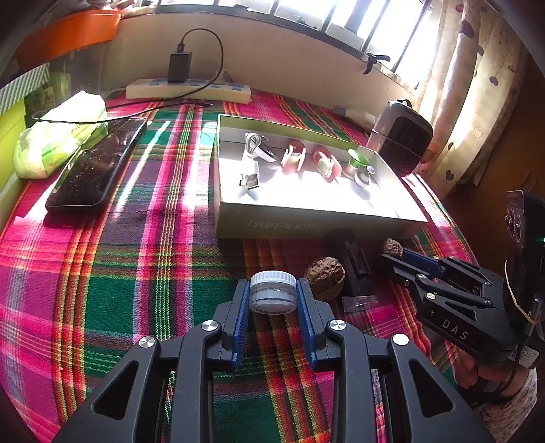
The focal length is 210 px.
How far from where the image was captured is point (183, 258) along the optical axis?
133 mm

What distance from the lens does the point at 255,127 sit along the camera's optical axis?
0.228 m

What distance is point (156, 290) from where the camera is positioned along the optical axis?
11.5 centimetres

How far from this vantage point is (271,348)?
0.376 ft

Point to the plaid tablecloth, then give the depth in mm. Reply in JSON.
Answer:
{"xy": [102, 273], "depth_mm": 106}

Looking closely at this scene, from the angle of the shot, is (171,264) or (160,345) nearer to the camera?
(160,345)

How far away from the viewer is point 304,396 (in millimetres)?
98

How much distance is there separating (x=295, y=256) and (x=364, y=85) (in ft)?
2.016

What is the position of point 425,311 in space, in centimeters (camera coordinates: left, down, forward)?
(-9.6, 5.0, 9.9)

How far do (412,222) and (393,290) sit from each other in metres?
0.082

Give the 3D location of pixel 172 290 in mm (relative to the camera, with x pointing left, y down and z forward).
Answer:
(63, 37, 118)

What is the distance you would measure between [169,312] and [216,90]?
0.380 m

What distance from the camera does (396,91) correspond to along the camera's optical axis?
0.493 meters

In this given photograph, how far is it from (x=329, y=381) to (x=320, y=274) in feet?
0.241

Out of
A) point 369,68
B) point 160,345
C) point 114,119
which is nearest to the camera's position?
point 160,345

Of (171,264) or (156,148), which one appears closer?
(171,264)

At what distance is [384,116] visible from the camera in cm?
28.1

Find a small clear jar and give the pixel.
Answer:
(273, 291)

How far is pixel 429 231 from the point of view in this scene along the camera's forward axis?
270mm
